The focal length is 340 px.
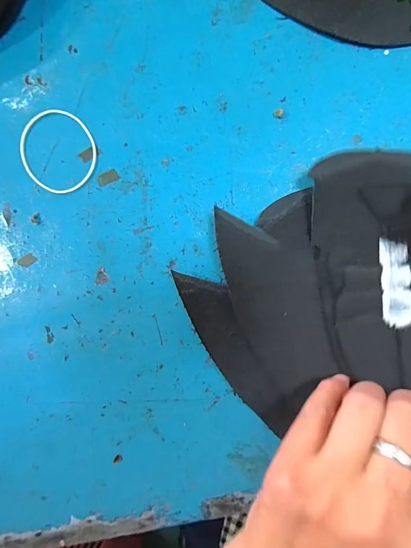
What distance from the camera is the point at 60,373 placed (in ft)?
0.73

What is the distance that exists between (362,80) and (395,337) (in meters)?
0.16

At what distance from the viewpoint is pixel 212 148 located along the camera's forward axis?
217mm

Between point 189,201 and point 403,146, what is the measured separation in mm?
133

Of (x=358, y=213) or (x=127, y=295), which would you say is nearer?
(x=358, y=213)

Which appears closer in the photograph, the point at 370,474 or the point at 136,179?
the point at 370,474

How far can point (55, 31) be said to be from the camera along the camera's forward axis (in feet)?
0.77

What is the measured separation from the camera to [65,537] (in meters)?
0.22

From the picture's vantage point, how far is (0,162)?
0.23 meters

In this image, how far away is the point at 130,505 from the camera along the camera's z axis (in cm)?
21.5

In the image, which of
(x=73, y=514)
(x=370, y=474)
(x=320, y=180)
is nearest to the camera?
(x=370, y=474)

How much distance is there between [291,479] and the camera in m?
0.14

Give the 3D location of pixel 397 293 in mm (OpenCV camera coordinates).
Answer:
(111, 11, 195)

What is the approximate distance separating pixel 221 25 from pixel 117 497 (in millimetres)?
312

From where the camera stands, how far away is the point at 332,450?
0.15 metres

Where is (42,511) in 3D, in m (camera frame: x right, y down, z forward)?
(-0.105, 0.154, 0.219)

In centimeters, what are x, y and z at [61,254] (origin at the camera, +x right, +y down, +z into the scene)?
(-9.6, -1.3, 22.5)

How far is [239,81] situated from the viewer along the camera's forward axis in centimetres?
21.5

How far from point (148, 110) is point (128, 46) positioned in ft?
0.16

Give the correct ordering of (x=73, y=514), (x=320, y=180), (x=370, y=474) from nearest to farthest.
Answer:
(x=370, y=474)
(x=320, y=180)
(x=73, y=514)

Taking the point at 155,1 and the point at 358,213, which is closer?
the point at 358,213

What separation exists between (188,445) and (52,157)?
0.21m

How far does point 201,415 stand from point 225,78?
0.704 feet
